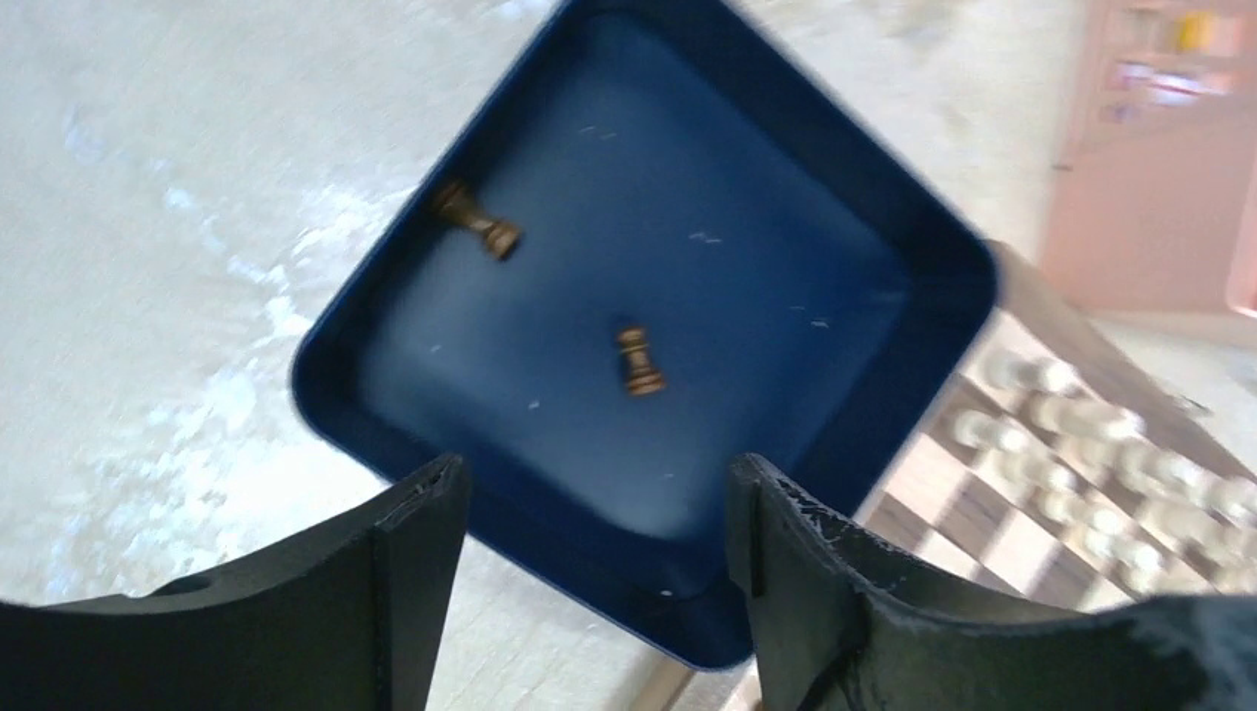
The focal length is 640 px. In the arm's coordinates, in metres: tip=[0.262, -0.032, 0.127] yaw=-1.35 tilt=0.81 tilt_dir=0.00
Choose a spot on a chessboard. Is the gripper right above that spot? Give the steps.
Chessboard: pixel (1062, 489)
Where the gripper would land: (556, 413)
Offset right in the picture ≈ 0.214 m
Offset up in the picture ≈ -0.035 m
Picture right, in the arm's axes = (cos(yaw), sin(yaw)) = (cos(-1.35), sin(-1.35)) = (0.219, -0.976)
Picture up, in the arm's axes = (-sin(yaw), cos(yaw)) = (0.976, 0.219)
Move = offset right × picture right + offset up × picture up = 0.214 × (0.219, -0.976) + (-0.035) × (0.976, 0.219) = (0.013, -0.217) m
Target = tip + move = (0.262, -0.032) + (0.013, -0.217) = (0.275, -0.249) m
Distance to move = √(0.013² + (-0.217)²) = 0.217 m
Lined up (within 0.02 m)? 0.217 ≥ 0.02, so no
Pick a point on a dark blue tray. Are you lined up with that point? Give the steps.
Dark blue tray: pixel (731, 228)
Where the gripper would land: (556, 413)
Offset right in the picture ≈ 0.071 m
Offset up in the picture ≈ 0.075 m
Picture right, in the arm's axes = (cos(yaw), sin(yaw)) = (cos(-1.35), sin(-1.35)) = (0.219, -0.976)
Picture up, in the arm's axes = (-sin(yaw), cos(yaw)) = (0.976, 0.219)
Move = offset right × picture right + offset up × picture up = 0.071 × (0.219, -0.976) + 0.075 × (0.976, 0.219) = (0.089, -0.053) m
Target = tip + move = (0.262, -0.032) + (0.089, -0.053) = (0.351, -0.085) m
Distance to move = √(0.089² + (-0.053)²) = 0.104 m
Lined up (within 0.02 m)? 0.104 ≥ 0.02, so no
